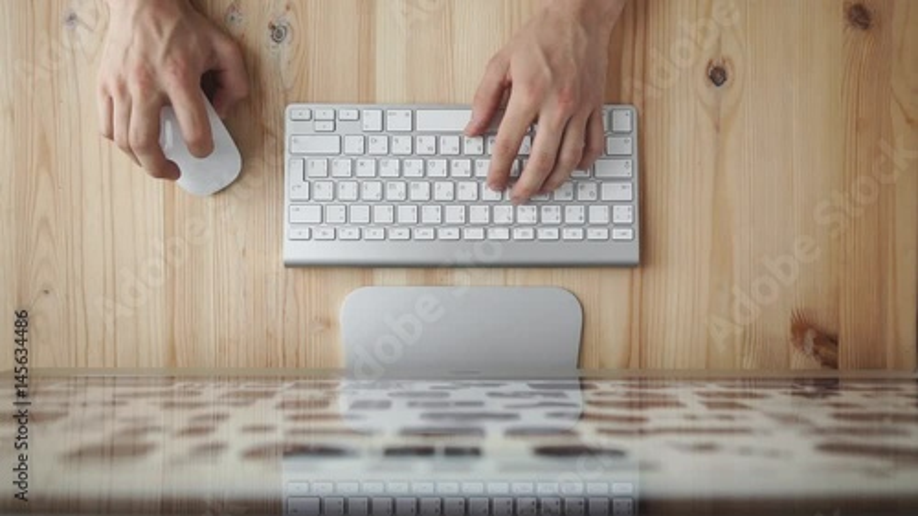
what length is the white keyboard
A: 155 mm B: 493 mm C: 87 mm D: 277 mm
D
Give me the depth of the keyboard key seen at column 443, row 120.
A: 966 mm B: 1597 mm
A
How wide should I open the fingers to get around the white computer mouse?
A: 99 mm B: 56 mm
B
